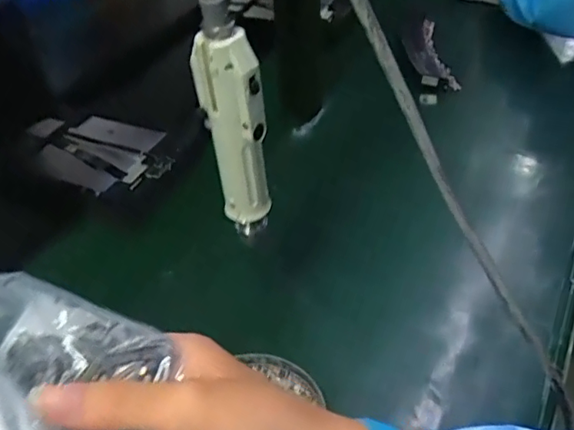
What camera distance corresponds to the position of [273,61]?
0.704 metres

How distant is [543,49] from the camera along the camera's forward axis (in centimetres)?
85.7

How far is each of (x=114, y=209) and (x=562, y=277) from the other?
1.490 feet

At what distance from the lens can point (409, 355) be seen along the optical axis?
46.6 centimetres

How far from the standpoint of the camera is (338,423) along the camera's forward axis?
264 millimetres

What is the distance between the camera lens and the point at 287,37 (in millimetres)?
694

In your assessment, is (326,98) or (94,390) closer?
(94,390)

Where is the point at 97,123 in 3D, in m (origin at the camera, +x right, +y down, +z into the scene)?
(-0.251, -0.122, 0.740)

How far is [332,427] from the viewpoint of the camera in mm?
258

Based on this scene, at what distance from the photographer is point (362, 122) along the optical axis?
0.784 m

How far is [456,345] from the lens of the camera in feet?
1.529

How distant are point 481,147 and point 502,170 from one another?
6.3 centimetres

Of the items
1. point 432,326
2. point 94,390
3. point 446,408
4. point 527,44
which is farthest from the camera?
point 527,44

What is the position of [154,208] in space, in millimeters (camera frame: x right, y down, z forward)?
(-139, -7, 587)

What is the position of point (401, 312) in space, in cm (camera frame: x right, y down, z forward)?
(10.2, 8.7, 49.4)

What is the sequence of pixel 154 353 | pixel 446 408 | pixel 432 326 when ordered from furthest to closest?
pixel 432 326 → pixel 446 408 → pixel 154 353

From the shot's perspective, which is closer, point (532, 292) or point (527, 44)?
point (532, 292)

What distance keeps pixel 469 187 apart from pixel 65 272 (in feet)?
1.594

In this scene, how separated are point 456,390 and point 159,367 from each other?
0.902 feet

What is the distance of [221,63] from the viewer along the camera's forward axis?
0.333 metres

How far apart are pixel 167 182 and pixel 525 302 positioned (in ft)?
1.277

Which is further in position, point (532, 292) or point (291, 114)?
point (291, 114)

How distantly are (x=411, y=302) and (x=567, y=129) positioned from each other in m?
0.524
